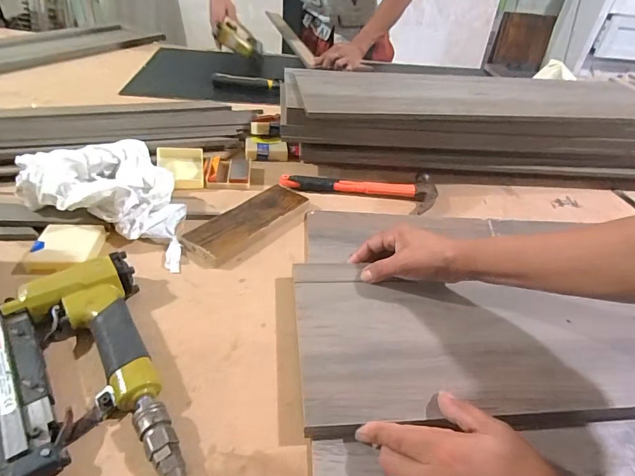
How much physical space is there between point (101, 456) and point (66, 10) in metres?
2.674

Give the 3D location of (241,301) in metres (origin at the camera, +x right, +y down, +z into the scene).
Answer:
(-0.085, 0.071, 0.441)

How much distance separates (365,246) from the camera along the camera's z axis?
466 millimetres

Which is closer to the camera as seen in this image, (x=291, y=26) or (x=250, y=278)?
(x=250, y=278)

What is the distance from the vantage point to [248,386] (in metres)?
0.360

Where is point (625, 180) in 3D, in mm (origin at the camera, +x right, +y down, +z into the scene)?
(554, -104, 710)

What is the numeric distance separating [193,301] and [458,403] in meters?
0.282

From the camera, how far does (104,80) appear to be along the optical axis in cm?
92.4

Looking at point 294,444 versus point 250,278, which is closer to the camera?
point 294,444

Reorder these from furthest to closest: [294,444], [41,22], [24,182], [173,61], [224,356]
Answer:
[41,22] → [173,61] → [24,182] → [224,356] → [294,444]

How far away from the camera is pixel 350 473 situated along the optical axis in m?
0.306

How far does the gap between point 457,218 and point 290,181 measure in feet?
0.861

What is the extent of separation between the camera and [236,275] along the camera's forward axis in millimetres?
469

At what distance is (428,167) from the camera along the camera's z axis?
2.234ft

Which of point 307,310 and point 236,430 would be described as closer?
point 236,430

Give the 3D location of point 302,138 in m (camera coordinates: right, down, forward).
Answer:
(-0.024, -0.156, 0.619)

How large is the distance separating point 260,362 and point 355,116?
1.225ft

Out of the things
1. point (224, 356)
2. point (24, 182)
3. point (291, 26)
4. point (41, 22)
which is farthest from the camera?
point (41, 22)

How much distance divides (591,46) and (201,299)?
2.632 m

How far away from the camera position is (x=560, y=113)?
24.99 inches

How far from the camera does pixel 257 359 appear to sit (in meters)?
0.384

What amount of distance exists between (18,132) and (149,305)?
39.3cm

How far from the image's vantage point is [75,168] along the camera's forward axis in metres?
0.475
